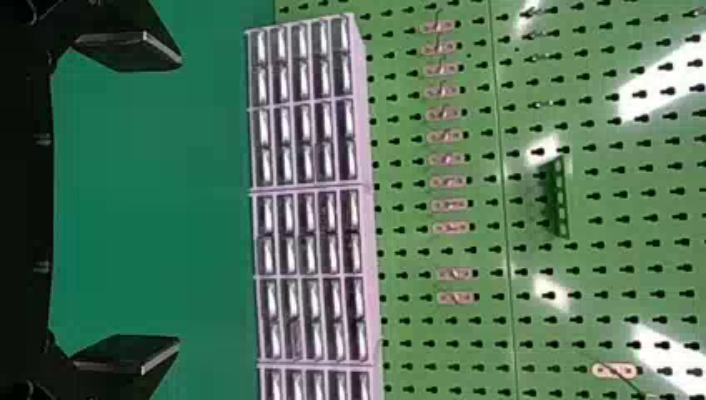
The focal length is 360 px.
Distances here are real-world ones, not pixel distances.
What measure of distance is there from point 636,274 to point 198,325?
32.01 inches

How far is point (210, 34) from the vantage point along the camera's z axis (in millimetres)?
621

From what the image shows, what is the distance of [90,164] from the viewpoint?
16.21 inches

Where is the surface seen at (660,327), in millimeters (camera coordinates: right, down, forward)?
(595, 242, 693)

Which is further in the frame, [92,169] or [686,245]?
[686,245]

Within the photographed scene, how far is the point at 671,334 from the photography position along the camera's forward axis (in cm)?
68.9

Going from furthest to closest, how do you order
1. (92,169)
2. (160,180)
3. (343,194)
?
(343,194), (160,180), (92,169)

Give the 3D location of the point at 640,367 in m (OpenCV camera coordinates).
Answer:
(0.560, 0.322, 0.697)

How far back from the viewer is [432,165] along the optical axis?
789 millimetres

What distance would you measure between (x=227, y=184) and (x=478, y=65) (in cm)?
58.2

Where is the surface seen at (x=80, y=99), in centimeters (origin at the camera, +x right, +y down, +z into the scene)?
(-31.3, -11.9, 40.6)

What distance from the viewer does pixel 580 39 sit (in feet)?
2.424

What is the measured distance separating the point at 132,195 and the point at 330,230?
0.324 m

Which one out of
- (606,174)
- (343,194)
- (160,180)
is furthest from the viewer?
(606,174)

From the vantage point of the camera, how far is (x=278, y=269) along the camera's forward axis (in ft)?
2.236

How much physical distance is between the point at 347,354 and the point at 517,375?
0.370 meters

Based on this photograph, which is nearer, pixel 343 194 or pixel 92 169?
pixel 92 169

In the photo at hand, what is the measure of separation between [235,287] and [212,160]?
227mm

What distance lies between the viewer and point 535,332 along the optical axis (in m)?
0.736

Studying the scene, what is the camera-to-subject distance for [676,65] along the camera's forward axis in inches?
27.67

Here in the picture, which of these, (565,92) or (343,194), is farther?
(565,92)

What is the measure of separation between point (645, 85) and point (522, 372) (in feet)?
2.073

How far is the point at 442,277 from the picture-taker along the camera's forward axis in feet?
2.540
